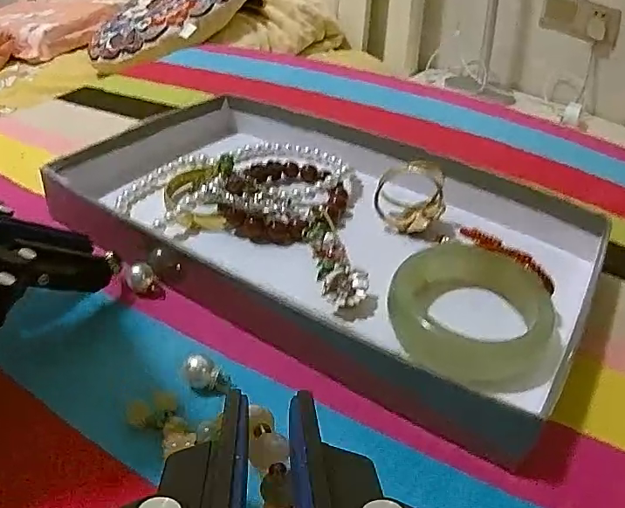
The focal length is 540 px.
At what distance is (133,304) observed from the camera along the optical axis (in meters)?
0.24

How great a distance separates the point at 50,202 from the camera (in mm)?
296

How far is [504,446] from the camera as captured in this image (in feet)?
0.57

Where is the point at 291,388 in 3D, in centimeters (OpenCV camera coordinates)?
(-0.8, 5.4, 21.0)

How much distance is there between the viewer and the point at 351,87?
534 millimetres

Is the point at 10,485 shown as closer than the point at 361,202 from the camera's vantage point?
Yes

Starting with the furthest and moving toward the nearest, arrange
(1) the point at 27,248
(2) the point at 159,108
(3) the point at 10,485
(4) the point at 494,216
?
(2) the point at 159,108, (4) the point at 494,216, (1) the point at 27,248, (3) the point at 10,485

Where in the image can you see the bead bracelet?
[266,445]

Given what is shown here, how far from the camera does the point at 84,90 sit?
51.1 cm

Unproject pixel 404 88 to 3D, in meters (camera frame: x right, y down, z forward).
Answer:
(0.099, -0.174, 0.546)

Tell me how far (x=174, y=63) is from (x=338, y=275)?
1.479ft

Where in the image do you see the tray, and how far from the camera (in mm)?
[520, 424], 166 mm

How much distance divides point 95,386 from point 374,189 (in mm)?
213

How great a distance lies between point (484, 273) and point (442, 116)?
0.27 meters

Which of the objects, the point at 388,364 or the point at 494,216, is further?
the point at 494,216

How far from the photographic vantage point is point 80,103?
1.571ft

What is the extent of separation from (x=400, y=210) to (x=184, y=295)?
0.14 metres

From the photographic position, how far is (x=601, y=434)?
194mm

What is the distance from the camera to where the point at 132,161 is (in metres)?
0.34
